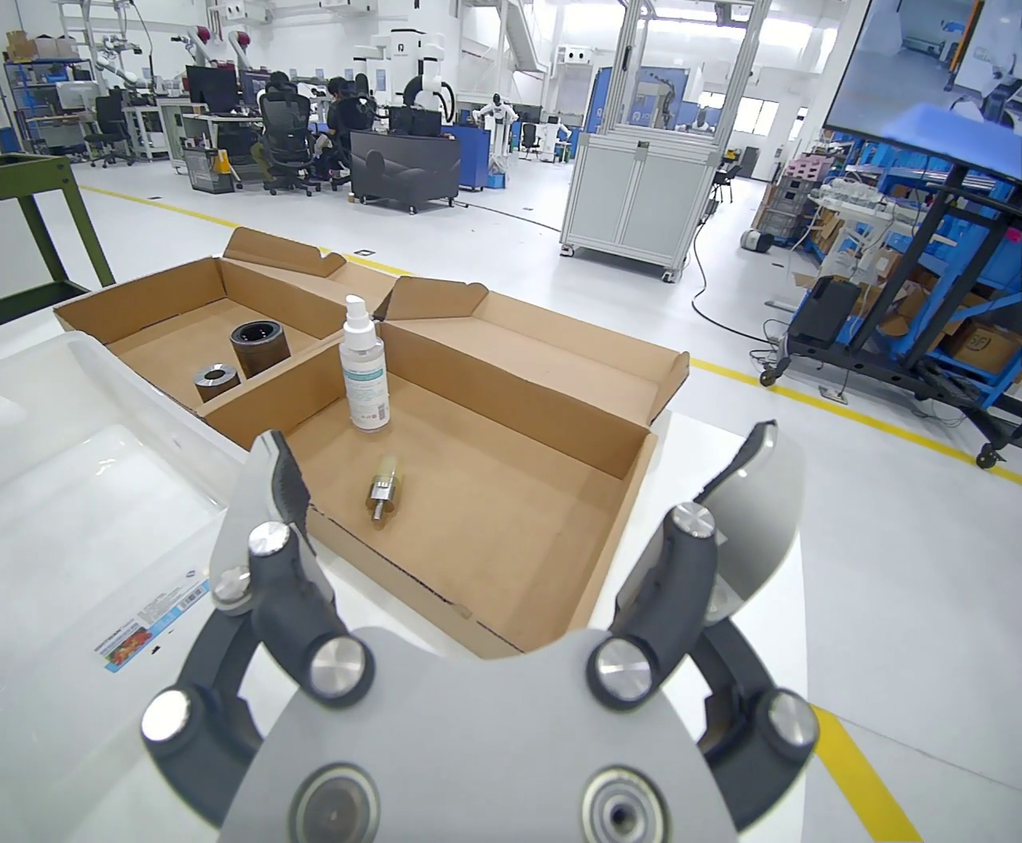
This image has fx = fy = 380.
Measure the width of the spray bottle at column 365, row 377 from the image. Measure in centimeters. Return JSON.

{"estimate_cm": 4.1}

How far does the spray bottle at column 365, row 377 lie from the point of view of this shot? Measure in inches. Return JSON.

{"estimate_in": 14.7}

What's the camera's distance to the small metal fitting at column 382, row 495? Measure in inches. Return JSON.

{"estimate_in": 12.8}

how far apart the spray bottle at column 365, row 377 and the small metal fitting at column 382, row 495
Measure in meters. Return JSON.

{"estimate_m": 0.118}

